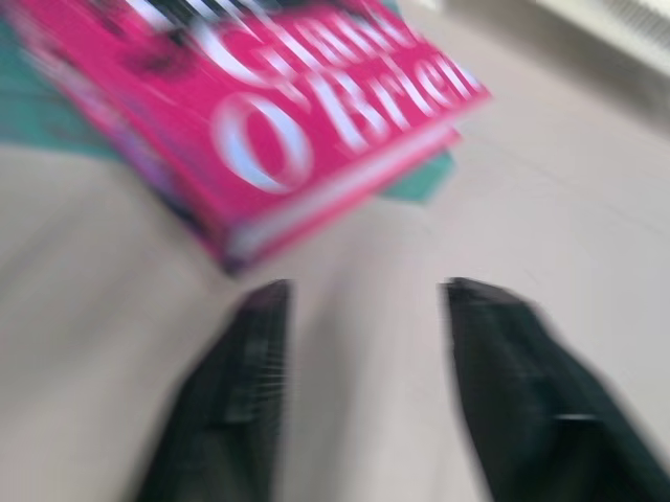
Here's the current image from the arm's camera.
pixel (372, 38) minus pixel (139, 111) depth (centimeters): 7.6
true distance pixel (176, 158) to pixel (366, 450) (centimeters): 11.3
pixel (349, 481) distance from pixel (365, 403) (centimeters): 2.5
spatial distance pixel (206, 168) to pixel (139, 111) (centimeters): 3.3
